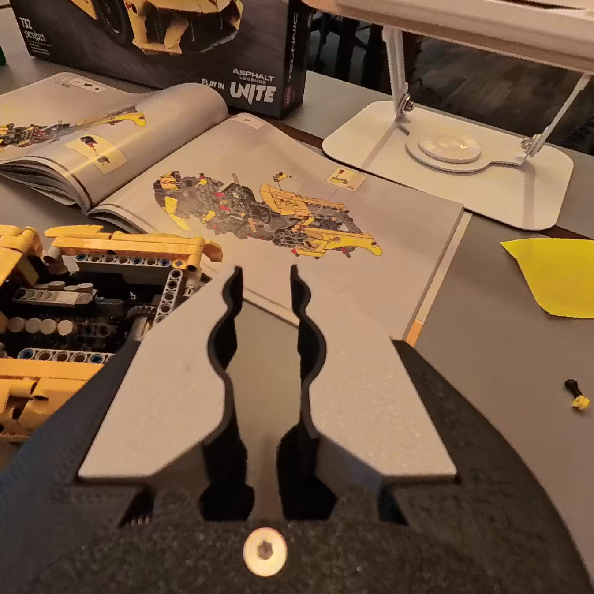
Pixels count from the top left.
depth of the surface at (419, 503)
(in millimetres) It's 59 millimetres away.
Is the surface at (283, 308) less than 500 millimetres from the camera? Yes.
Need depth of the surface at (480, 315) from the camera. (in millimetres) 251 millimetres from the camera.
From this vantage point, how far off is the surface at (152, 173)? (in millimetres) It's 291 millimetres away.
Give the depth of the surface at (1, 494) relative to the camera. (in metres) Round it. Looks like 0.06 metres.
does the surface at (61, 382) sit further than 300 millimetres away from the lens No.
